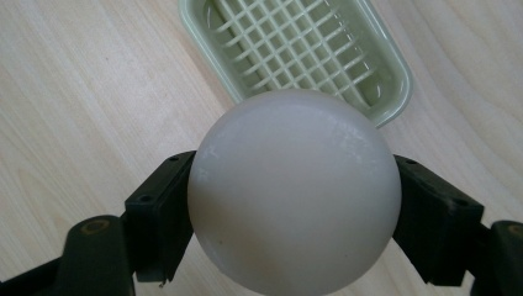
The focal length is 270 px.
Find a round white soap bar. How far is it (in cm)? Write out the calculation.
Position in the image: (295, 188)
Opposite edges: (189, 193), (400, 193)
Size in the image = 400 − 189 = 211 px
Actual size ≈ 6.3 cm
Depth = focal length × actual size / size in the image = 270 × 6.3 / 211 = 8.1 cm
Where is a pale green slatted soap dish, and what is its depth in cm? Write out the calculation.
Position in the image: (278, 45)
Opposite edges: (211, 63), (405, 63)
Size in the image = 405 − 211 = 194 px
Actual size ≈ 10.1 cm
Depth = focal length × actual size / size in the image = 270 × 10.1 / 194 = 14.1 cm
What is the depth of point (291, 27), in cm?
15.2
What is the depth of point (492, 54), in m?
0.161
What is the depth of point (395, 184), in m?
0.079
